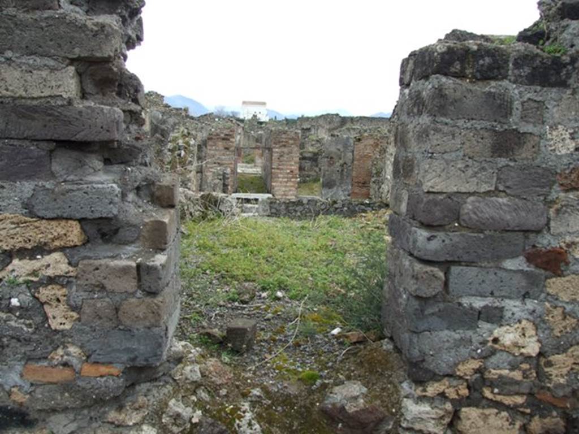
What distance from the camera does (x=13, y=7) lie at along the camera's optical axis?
7.52ft

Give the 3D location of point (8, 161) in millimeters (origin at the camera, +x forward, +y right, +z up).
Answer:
(2381, -1391, 273)

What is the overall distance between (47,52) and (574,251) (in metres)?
2.99

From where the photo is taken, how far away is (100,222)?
2562 mm

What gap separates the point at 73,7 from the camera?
8.27 ft

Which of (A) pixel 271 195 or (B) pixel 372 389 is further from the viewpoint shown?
(A) pixel 271 195

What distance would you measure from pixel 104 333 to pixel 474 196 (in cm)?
215

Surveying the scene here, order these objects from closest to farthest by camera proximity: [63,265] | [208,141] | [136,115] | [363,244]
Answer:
[63,265] → [136,115] → [363,244] → [208,141]

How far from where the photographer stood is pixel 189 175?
10.0 metres

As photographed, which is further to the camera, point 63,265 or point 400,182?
point 400,182

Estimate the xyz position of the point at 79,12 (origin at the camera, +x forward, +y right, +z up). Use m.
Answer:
(2.53, -1.11, 1.08)

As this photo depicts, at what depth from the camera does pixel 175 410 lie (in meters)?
2.68

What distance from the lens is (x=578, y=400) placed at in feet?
9.22

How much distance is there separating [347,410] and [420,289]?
83 centimetres

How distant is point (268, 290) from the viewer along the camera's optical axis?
4414 millimetres

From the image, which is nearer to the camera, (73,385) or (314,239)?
(73,385)

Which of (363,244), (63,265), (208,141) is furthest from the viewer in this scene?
(208,141)

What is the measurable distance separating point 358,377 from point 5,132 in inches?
94.6

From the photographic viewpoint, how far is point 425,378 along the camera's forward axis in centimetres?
279

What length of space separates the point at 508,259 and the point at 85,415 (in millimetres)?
2498

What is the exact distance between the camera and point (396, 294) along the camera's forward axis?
3.06 metres

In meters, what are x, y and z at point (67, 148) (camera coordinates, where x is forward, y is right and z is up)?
(2.46, -1.14, 0.35)

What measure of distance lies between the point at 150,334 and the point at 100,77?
4.58 feet
